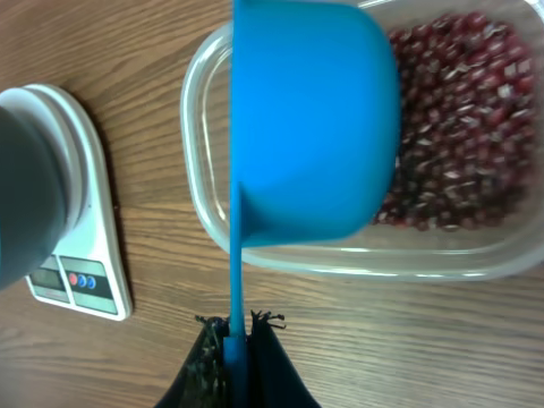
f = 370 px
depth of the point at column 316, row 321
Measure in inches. I'd say 10.0 inches.
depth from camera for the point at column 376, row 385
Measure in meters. Maybe 0.243 meters.
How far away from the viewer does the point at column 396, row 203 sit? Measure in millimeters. Maybe 183 millimeters.
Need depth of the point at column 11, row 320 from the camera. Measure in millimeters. 460 millimeters from the camera.
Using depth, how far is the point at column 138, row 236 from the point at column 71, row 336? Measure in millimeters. Just about 182 millimeters.
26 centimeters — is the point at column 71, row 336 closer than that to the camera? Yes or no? no
